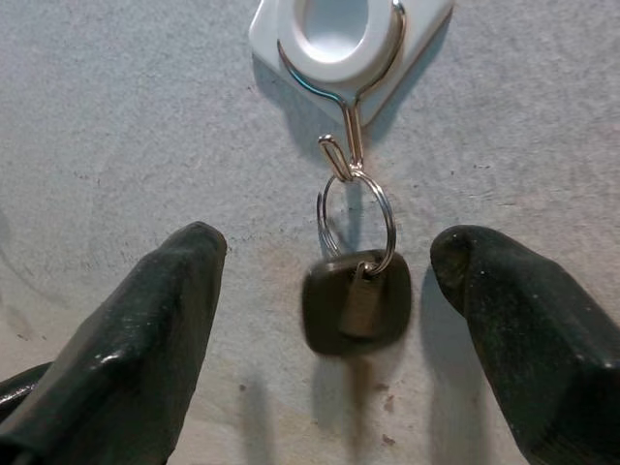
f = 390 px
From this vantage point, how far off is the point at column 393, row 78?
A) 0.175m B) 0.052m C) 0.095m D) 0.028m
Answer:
C) 0.095m
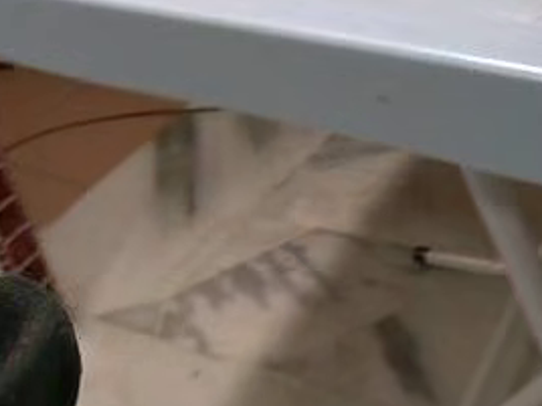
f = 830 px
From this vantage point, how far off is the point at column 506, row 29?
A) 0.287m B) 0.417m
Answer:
A) 0.287m
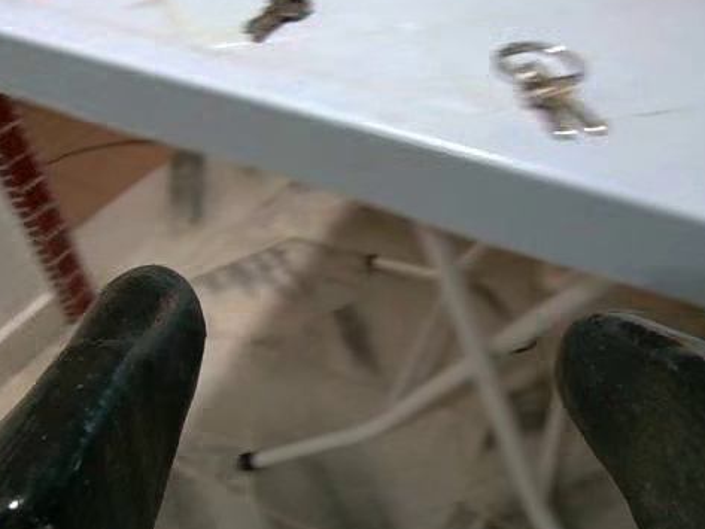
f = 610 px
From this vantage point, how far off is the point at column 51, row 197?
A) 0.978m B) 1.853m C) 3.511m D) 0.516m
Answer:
A) 0.978m
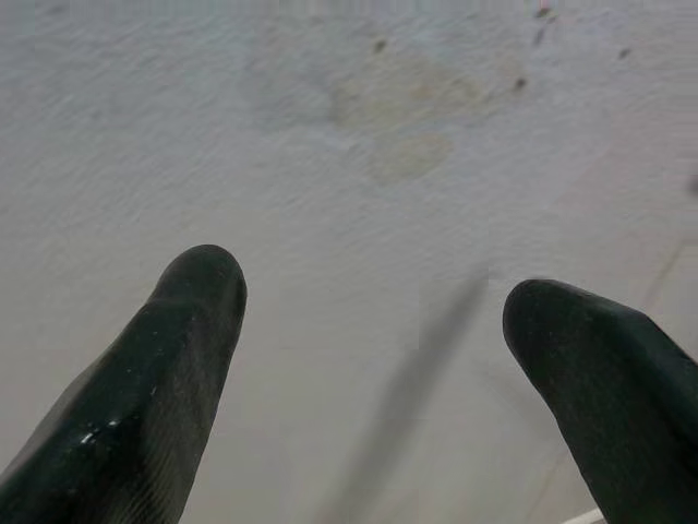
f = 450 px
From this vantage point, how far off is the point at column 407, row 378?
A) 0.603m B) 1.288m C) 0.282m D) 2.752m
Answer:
C) 0.282m
